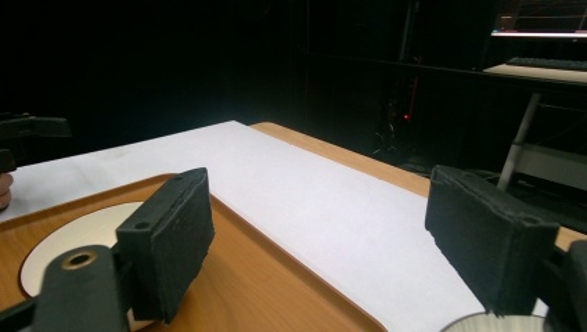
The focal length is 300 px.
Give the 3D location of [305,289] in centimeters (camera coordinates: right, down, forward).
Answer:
(1.1, 11.0, 26.5)

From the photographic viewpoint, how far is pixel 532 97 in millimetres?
1268

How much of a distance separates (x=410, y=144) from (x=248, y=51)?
1276 mm

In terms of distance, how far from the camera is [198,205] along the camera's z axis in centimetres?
8.5

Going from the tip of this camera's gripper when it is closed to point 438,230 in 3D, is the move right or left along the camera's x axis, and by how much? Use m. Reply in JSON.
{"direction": "right", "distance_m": 0.036}

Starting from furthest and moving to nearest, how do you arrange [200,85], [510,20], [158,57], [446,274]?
[510,20] → [200,85] → [158,57] → [446,274]

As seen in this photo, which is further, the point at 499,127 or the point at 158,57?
the point at 499,127

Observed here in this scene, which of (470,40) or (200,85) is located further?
(470,40)

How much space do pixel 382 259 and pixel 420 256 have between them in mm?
41

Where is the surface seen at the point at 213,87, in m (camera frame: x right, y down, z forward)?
(-0.316, -0.312, 1.201)

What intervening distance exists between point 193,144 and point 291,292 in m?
0.40

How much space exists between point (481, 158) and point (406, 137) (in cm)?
45.2

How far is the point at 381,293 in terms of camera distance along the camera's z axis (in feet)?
0.88

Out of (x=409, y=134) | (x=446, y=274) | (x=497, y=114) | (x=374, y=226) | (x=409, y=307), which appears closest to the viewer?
(x=409, y=307)

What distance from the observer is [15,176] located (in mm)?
447

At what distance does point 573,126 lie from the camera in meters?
1.41

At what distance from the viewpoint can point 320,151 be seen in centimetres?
60.0

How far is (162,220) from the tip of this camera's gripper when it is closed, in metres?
0.06

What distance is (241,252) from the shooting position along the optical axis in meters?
0.31

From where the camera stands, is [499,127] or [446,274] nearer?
[446,274]

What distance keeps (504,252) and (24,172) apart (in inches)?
23.83

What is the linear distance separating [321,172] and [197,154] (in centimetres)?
22.7

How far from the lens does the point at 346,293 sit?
267 millimetres

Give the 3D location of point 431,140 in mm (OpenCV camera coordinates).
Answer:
(836, -154, 1816)

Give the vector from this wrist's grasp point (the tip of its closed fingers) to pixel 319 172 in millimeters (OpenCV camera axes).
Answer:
(33, 4, 369)

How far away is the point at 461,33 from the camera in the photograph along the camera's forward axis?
146.1cm

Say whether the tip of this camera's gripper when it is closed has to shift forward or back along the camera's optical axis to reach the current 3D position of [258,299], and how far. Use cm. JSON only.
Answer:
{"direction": "forward", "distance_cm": 14.3}
